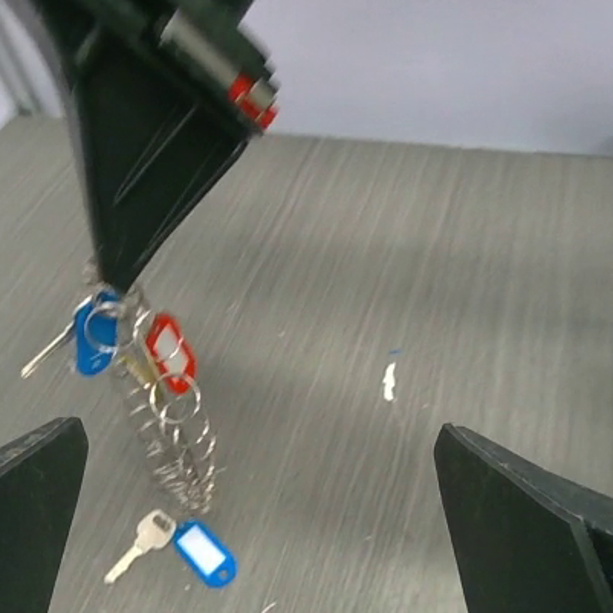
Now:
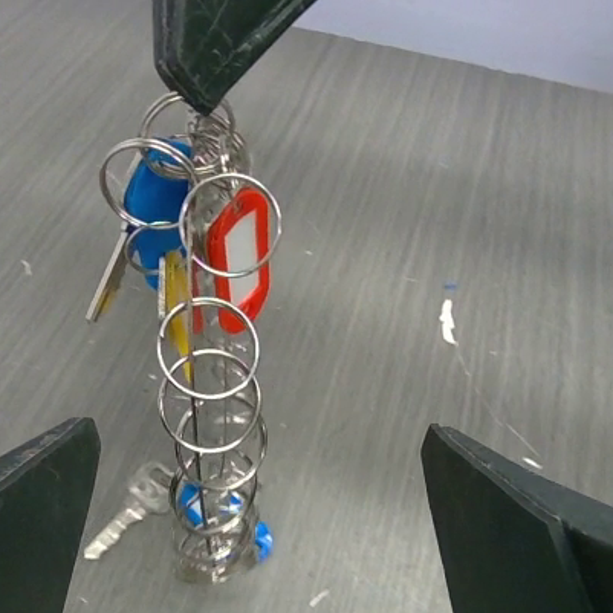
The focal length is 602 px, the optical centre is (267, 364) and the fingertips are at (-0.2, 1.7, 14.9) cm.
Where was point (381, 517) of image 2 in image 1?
[321, 545]
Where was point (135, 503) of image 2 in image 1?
[141, 542]
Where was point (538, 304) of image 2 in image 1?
[469, 361]
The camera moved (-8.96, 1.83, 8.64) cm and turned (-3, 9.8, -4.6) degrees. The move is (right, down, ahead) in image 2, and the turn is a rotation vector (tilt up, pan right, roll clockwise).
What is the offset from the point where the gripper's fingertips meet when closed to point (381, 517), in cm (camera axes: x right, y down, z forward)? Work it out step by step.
Match in image 1: (321, 545)
Lens distortion: small
Without the rotation = (321, 545) rotated by (3, -9.8, 4.6) degrees = (205, 511)
Shift in x = 205 - 381 = -176 px
Pixels from centre = 205 - 267 = -62 px
Depth = (focal length · move right - pixels from centre · move ahead) / shift = (602 · (-8.96) - (-62) · 8.64) / (-176) = (-5393.92 - (-535.68)) / (-176) = -4858.24 / (-176) = 27.6 cm
Right of the camera = (x - centre x) · depth / focal length = (381 - 267) · 27.6 / 602 = 5.2 cm
Down from the camera = (y - centre y) · depth / focal length = (517 - 364) · 27.6 / 602 = 7.0 cm
Offset = (right, down, depth) - fingertips = (5.2, 7.0, 27.6) - (-0.2, 1.7, 14.9) = (5.4, 5.3, 12.7) cm
Between the fingers? no
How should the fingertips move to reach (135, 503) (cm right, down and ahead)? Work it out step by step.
Match in image 1: (141, 542)
Lens distortion: small
Without the rotation = (141, 542) rotated by (3, -9.8, 4.6) degrees = (18, 502)
Shift in x = 18 - 135 = -117 px
Pixels from centre = 18 - 267 = -249 px
Depth = (focal length · move right - pixels from centre · move ahead) / shift = (602 · (-8.96) - (-249) · 8.64) / (-117) = (-5393.92 - (-2151.36)) / (-117) = -3242.56 / (-117) = 27.7 cm
Right of the camera = (x - centre x) · depth / focal length = (135 - 267) · 27.7 / 602 = -6.1 cm
Down from the camera = (y - centre y) · depth / focal length = (503 - 364) · 27.7 / 602 = 6.4 cm
Offset = (right, down, depth) - fingertips = (-6.1, 6.4, 27.7) - (-0.2, 1.7, 14.9) = (-5.9, 4.7, 12.8) cm
Between the fingers? no
